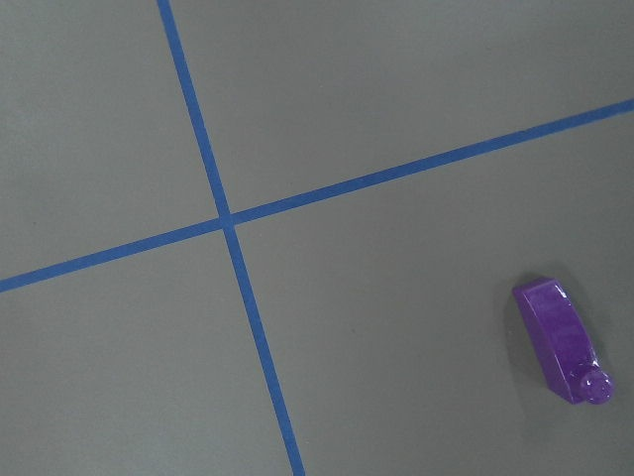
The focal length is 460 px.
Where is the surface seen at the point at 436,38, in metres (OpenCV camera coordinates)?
(0.102, -0.173, 0.394)

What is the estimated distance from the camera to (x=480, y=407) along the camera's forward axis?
0.396 meters

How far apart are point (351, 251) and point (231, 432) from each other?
186 millimetres

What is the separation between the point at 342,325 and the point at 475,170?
0.574ft

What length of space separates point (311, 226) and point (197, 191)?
0.333 ft

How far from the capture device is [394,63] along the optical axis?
394 mm

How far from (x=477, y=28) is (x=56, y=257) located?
40.9 cm

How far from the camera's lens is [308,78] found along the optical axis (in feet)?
1.289

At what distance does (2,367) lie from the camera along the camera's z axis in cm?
39.2

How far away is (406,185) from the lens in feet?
1.293

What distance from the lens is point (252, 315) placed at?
15.50 inches

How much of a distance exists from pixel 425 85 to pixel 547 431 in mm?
316

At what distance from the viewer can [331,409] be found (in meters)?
0.395

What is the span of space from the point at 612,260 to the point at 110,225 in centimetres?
43.2

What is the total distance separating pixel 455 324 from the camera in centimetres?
39.5

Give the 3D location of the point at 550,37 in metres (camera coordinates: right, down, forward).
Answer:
(0.200, -0.175, 0.394)

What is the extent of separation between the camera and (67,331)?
39.3 centimetres

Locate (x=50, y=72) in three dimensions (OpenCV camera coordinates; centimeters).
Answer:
(-22.8, -14.3, 39.1)
